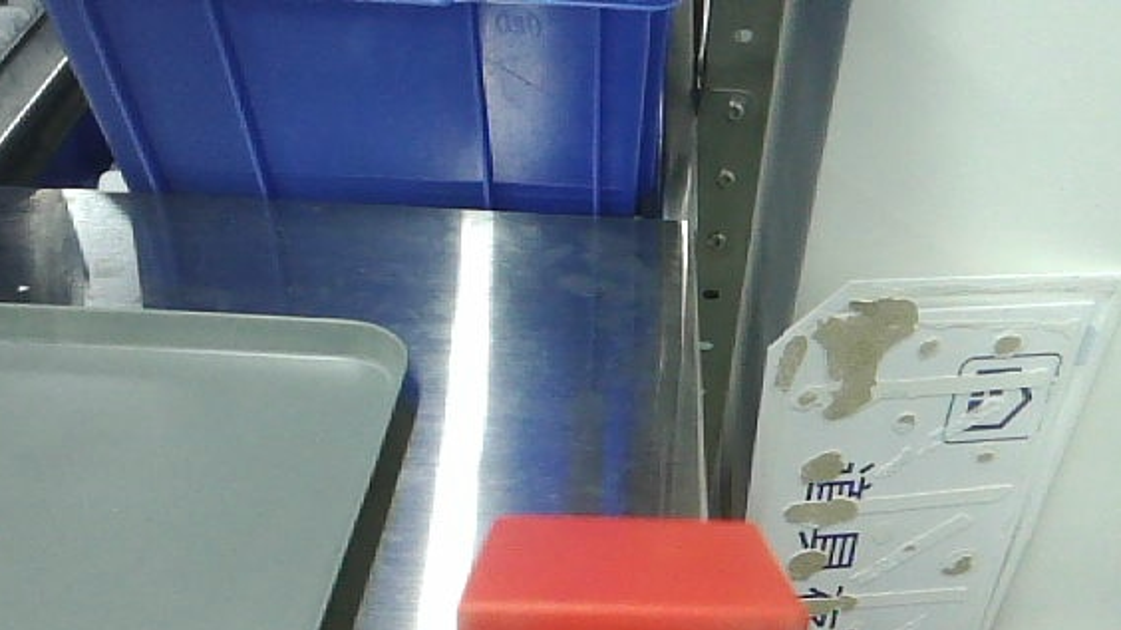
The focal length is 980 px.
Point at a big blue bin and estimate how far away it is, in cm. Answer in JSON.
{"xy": [462, 104], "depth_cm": 53.5}
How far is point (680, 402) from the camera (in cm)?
44.4
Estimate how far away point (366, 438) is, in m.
0.409
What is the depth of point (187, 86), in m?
0.532
